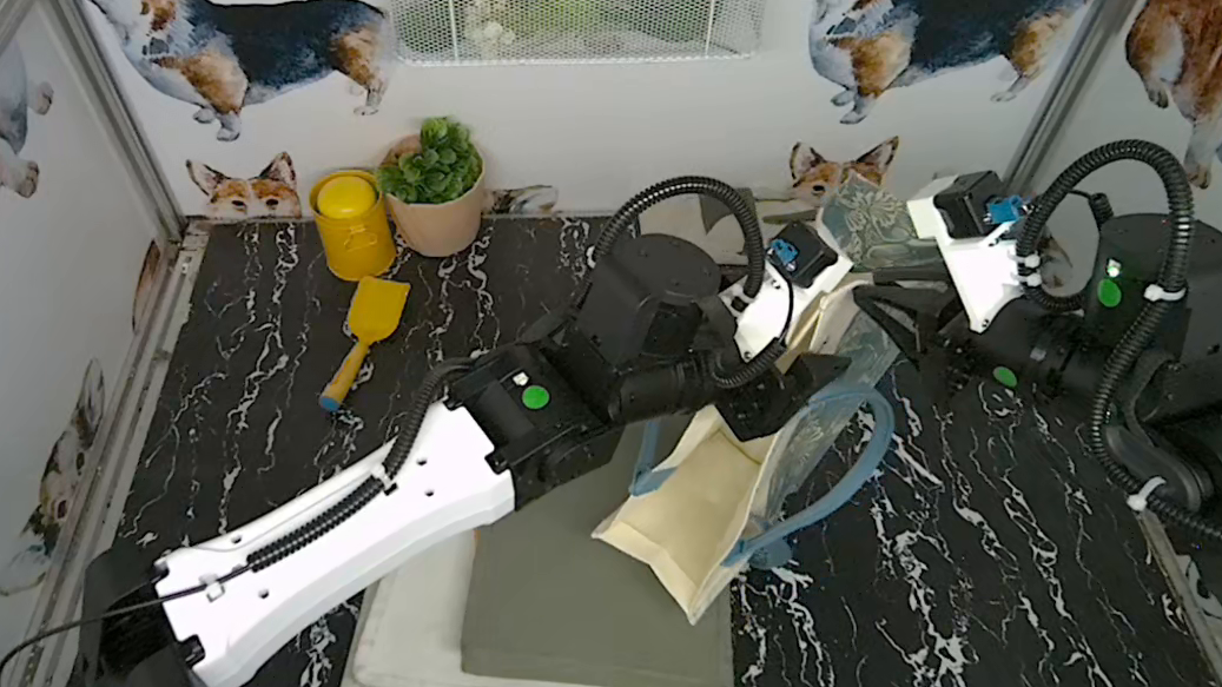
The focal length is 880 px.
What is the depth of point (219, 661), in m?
0.416
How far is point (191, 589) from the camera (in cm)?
43.0
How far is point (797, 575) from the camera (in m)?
0.906
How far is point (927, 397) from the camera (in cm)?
104.2
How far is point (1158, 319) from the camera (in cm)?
44.1
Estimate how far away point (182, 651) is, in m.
0.409
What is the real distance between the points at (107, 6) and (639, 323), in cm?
85.1
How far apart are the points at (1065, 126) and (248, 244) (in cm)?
109.2
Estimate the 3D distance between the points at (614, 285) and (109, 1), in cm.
82.8
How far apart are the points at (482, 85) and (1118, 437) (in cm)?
83.9
